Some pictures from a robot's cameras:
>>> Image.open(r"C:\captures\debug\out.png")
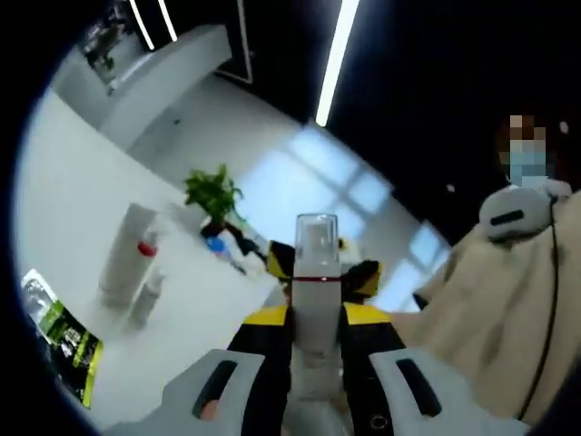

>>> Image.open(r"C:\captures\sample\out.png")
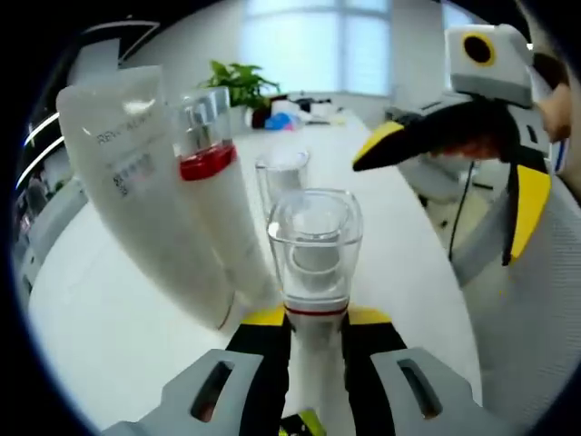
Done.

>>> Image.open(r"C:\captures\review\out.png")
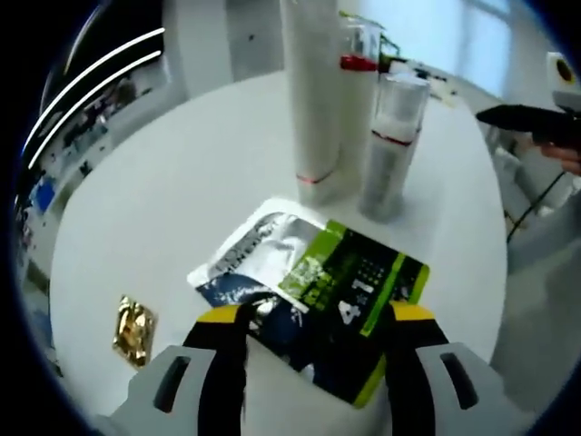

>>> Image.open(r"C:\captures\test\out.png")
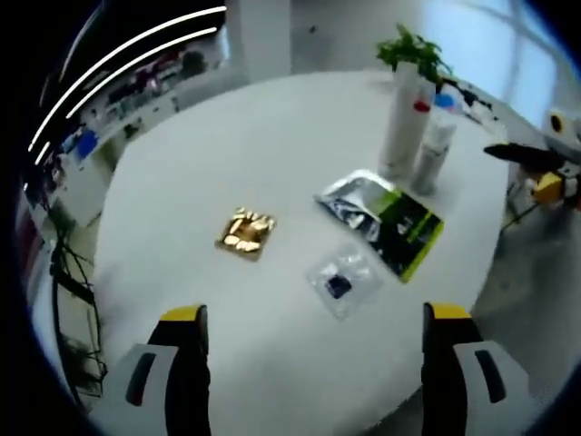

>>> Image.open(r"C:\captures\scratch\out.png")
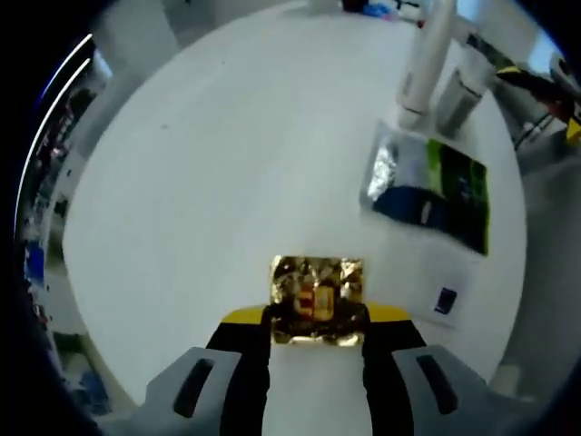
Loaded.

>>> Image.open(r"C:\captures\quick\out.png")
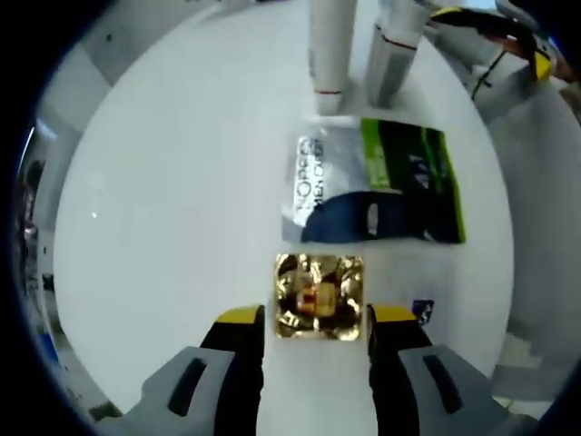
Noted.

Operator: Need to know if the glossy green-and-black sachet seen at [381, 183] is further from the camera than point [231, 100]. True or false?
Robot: false
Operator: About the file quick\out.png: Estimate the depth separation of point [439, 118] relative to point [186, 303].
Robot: roughly 0.1 ft
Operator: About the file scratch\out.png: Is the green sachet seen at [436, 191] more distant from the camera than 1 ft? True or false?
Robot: false
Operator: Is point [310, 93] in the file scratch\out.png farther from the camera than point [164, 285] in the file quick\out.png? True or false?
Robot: true
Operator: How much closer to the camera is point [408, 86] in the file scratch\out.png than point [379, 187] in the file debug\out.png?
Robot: 8.1 ft
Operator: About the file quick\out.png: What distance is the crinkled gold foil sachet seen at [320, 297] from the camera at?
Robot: roughly 0.4 ft
